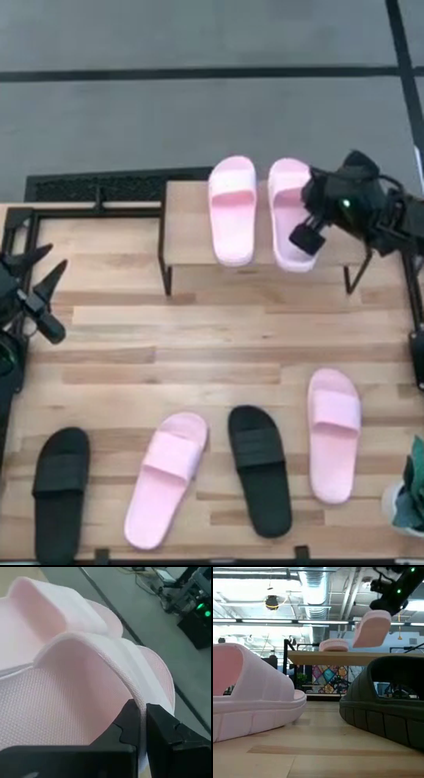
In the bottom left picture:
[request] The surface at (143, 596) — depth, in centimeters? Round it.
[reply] 249 cm.
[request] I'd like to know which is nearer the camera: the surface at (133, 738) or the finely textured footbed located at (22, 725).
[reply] The surface at (133, 738).
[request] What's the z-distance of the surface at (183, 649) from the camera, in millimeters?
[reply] 2242 mm.
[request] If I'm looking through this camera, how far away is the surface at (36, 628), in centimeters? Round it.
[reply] 21 cm.
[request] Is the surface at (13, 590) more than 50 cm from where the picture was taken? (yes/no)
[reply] No.
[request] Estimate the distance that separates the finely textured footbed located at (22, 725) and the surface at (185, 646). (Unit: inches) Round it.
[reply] 96 in.
